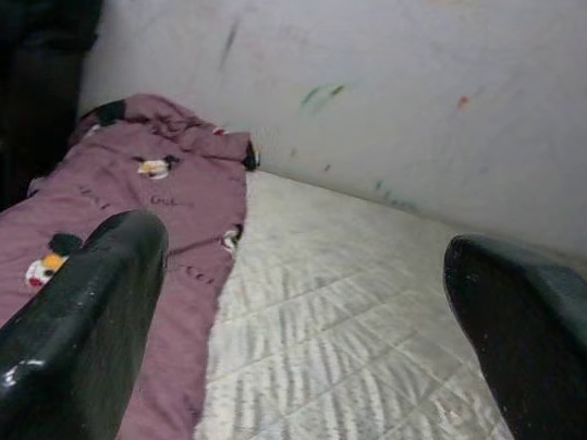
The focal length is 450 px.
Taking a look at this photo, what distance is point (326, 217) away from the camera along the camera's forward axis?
1225 mm

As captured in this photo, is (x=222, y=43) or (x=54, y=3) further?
(x=222, y=43)

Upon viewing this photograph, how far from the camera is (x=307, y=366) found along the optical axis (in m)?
0.684

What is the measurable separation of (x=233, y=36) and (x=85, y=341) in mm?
1311

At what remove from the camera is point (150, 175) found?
1.024 m

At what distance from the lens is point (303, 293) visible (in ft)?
2.808

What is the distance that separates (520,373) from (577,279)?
0.060 feet

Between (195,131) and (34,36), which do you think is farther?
(195,131)

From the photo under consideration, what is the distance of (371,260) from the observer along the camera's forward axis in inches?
42.18

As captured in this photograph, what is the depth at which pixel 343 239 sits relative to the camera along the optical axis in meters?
1.130

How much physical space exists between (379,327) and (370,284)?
0.144 metres

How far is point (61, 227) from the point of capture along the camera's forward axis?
771 millimetres

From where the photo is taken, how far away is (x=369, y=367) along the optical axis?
2.385 feet

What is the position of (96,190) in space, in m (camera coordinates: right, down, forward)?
(-0.407, -0.062, 0.898)

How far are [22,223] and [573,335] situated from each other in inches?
33.66

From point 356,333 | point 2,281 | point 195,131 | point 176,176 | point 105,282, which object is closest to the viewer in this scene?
point 105,282

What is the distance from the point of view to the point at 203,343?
2.054ft

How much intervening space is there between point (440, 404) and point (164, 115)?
100.6 centimetres

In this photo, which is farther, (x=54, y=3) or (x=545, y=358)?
(x=54, y=3)

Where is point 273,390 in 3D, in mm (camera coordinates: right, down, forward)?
(-28, 239, 622)

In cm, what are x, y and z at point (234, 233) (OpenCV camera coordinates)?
(-12.3, 2.8, 92.0)

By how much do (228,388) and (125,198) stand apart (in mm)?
485

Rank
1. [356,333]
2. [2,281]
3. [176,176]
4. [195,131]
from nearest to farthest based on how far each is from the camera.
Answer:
[2,281]
[356,333]
[176,176]
[195,131]
